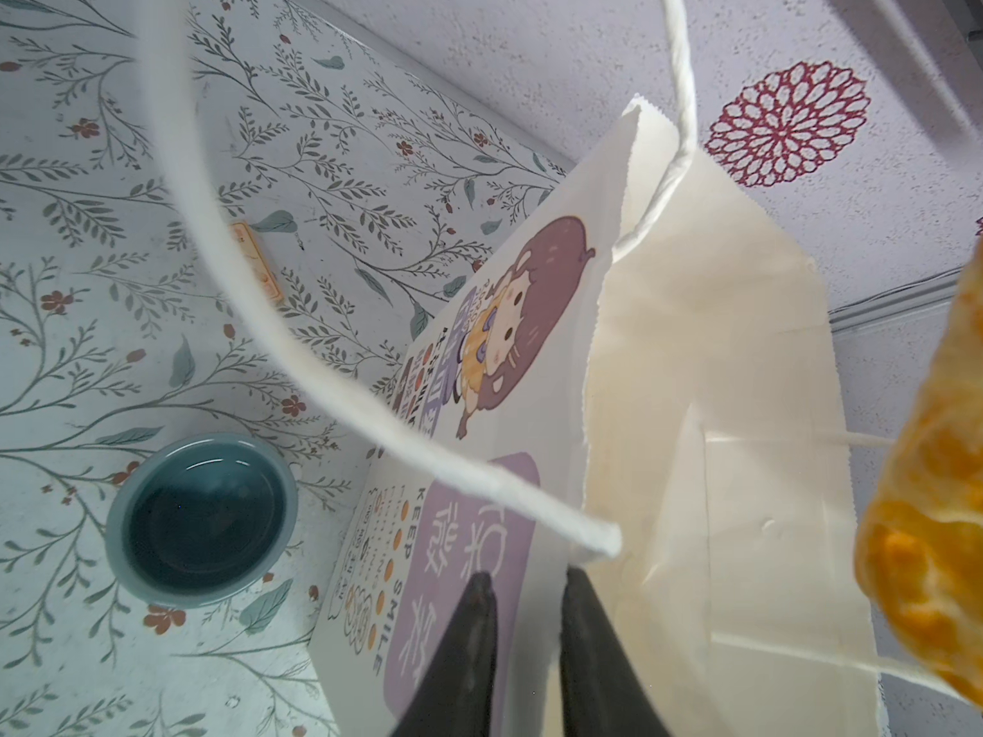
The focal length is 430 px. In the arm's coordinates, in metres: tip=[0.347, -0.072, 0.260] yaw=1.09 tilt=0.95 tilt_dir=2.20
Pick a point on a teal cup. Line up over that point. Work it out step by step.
Teal cup: pixel (202, 520)
Going straight down, the gripper lands at: (528, 596)
Error right in the image ≈ -0.075 m
Error up in the image ≈ 0.015 m
Image right, in the arm's axes = (cos(yaw), sin(yaw)) = (cos(1.09), sin(1.09)) = (0.462, 0.887)
Image up, in the arm's axes = (-sin(yaw), cos(yaw)) = (-0.887, 0.462)
Move = error right * image right + error up * image up = -0.075 * (0.462, 0.887) + 0.015 * (-0.887, 0.462) = (-0.048, -0.060) m
New position = tip + move = (0.347, -0.072) + (-0.048, -0.060) = (0.299, -0.132) m
Length of the move = sqrt((-0.048)^2 + (-0.060)^2) = 0.077 m
Lined up before the move (within 0.02 m)? 0.077 >= 0.02, so no
